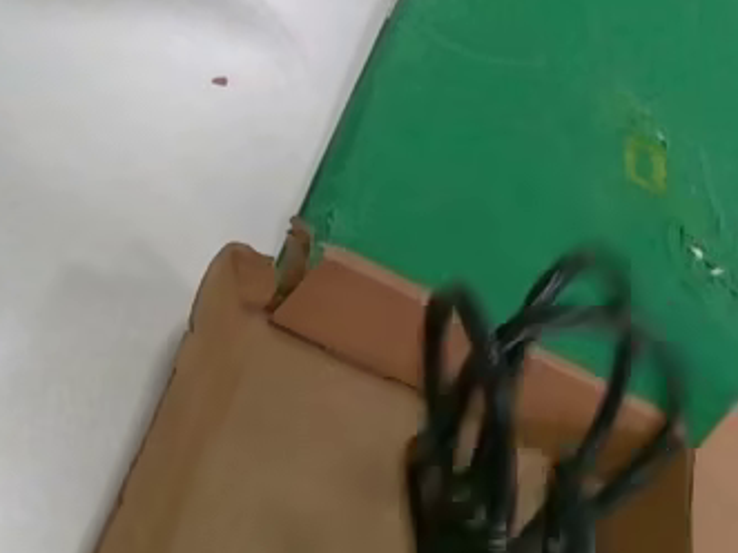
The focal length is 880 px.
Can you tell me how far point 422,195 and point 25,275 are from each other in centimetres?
18.0

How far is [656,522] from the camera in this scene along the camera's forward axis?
352 mm

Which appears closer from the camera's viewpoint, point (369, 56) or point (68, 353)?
point (68, 353)

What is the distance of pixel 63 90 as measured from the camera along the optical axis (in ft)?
1.20

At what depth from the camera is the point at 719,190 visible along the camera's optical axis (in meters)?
0.54

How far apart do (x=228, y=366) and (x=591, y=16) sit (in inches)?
14.42

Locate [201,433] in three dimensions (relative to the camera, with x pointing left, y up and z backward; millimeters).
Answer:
(58, -55, -313)

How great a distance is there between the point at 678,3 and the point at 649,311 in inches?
11.21

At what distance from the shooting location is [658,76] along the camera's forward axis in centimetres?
56.6

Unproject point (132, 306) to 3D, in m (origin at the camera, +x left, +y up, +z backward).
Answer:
(0.087, -0.011, -0.337)

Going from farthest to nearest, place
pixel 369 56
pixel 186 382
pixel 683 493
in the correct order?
pixel 369 56 > pixel 683 493 > pixel 186 382

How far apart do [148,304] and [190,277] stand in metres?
0.02

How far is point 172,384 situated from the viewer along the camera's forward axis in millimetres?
279

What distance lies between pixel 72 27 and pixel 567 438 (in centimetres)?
27.5

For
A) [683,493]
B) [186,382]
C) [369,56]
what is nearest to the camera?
[186,382]

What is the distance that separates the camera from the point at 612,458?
37.4 cm

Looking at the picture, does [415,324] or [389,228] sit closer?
[415,324]

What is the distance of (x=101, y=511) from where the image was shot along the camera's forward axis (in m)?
0.30

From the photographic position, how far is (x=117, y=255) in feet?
1.13

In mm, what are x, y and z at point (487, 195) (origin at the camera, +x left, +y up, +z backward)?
(-60, 41, -441)

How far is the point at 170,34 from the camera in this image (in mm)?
405

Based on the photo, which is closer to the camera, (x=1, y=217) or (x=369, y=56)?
(x=1, y=217)

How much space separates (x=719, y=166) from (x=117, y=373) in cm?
40.7
